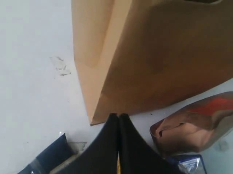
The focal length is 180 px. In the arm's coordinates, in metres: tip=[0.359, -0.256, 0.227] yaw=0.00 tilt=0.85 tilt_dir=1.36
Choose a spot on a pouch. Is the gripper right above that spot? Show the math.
Pouch: pixel (196, 127)
Going straight down, the gripper lands at: (86, 152)
Offset right in the image ≈ 0.118 m
Offset up in the image ≈ 0.022 m
Image right, in the arm's axes = (cos(yaw), sin(yaw)) = (cos(0.00), sin(0.00)) = (1.000, 0.000)
Image up, in the arm's axes = (-sin(yaw), cos(yaw)) = (0.000, 1.000)
Move = offset right × image right + offset up × image up = 0.118 × (1.000, 0.000) + 0.022 × (0.000, 1.000) = (0.118, 0.022) m
Target = tip + move = (0.359, -0.256) + (0.118, 0.022) = (0.477, -0.234) m
Distance to move = √(0.118² + 0.022²) = 0.120 m
Lined up (within 0.02 m)? 0.120 ≥ 0.02, so no
